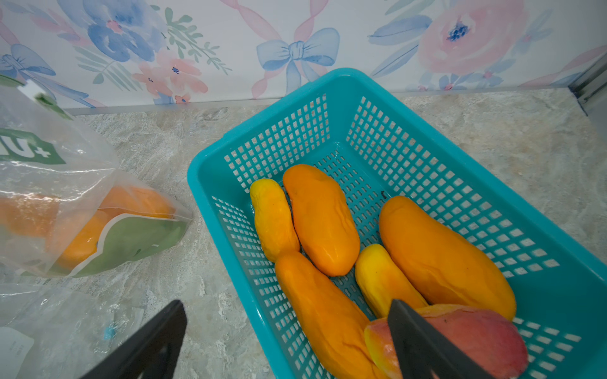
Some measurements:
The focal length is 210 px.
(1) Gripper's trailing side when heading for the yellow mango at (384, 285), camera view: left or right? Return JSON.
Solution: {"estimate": "left"}
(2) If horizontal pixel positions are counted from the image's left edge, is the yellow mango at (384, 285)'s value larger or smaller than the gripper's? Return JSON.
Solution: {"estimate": "larger"}
